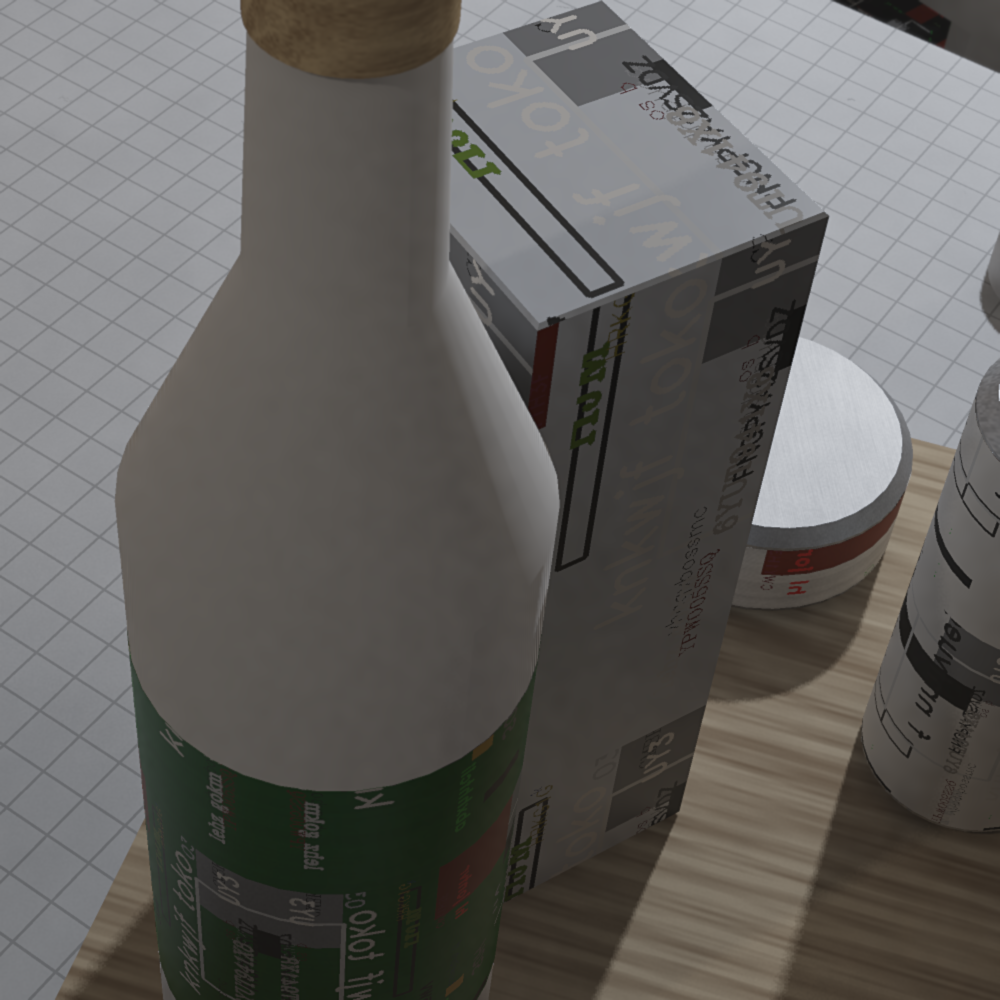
Question: Estimate depth: point (337,459).
Answer: about 31.7 centimeters

Question: Okay, point (834,471) versus point (218,832): which one's closer to the camera?
Answer: point (218,832)

Question: please estimate depth for point (935,711)
Answer: about 51.1 centimeters

Question: Next, the distance between point (767,505) and point (935,711).
Answer: about 8.2 centimeters

Question: Give me the range from the camera to point (308,584).
Answer: about 32.6 centimeters

Question: How far from the camera would you say point (966,658) is?
Answer: about 49.3 centimeters

Question: Work out how far point (767,505) is from the camera's viewpoint.
Answer: about 56.6 centimeters

